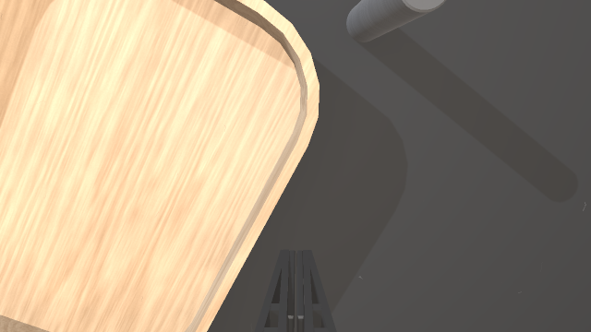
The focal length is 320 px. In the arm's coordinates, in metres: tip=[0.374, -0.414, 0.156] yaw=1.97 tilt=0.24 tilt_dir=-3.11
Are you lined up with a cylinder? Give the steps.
Cylinder: pixel (385, 16)
Going straight down, the gripper lands at: (282, 179)
Offset right in the image ~ 0.043 m
Offset up in the image ~ 0.091 m
Image right, in the arm's axes = (cos(yaw), sin(yaw)) = (cos(1.97), sin(1.97)) = (-0.389, 0.921)
Image up, in the arm's axes = (-sin(yaw), cos(yaw)) = (-0.921, -0.389)
Move = offset right * image right + offset up * image up = 0.043 * (-0.389, 0.921) + 0.091 * (-0.921, -0.389) = (-0.101, 0.004) m
Target = tip + move = (0.374, -0.414) + (-0.101, 0.004) = (0.273, -0.410) m
Length of the move = sqrt((-0.101)**2 + 0.004**2) = 0.101 m
Lined up (within 0.02 m)? 0.101 >= 0.02, so no
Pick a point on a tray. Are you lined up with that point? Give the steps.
Tray: pixel (141, 156)
Going straight down, the gripper lands at: (282, 179)
Offset right in the image ~ -0.087 m
Offset up in the image ~ 0.017 m
Image right, in the arm's axes = (cos(yaw), sin(yaw)) = (cos(1.97), sin(1.97)) = (-0.389, 0.921)
Image up, in the arm's axes = (-sin(yaw), cos(yaw)) = (-0.921, -0.389)
Move = offset right * image right + offset up * image up = -0.087 * (-0.389, 0.921) + 0.017 * (-0.921, -0.389) = (0.018, -0.087) m
Target = tip + move = (0.374, -0.414) + (0.018, -0.087) = (0.392, -0.501) m
Length of the move = sqrt(0.018**2 + (-0.087)**2) = 0.089 m
Lined up (within 0.02 m)? 0.089 >= 0.02, so no
